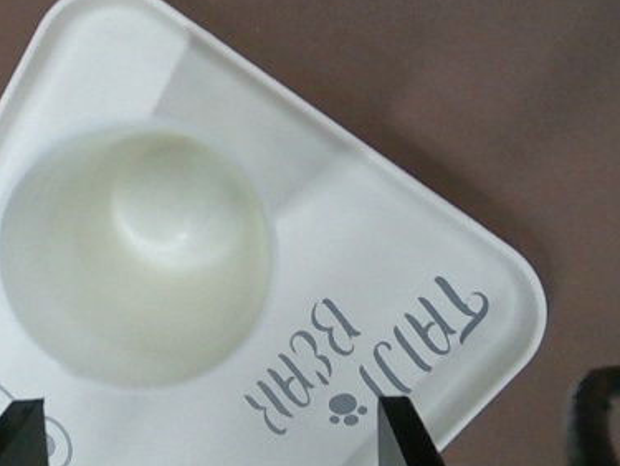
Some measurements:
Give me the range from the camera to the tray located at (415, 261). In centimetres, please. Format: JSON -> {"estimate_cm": 25}
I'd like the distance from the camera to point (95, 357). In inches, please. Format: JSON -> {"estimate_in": 11}
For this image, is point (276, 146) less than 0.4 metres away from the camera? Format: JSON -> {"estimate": true}
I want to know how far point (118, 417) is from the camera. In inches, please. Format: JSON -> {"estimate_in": 11}
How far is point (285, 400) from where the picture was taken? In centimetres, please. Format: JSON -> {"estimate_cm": 27}
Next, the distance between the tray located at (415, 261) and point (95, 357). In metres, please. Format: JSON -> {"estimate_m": 0.14}
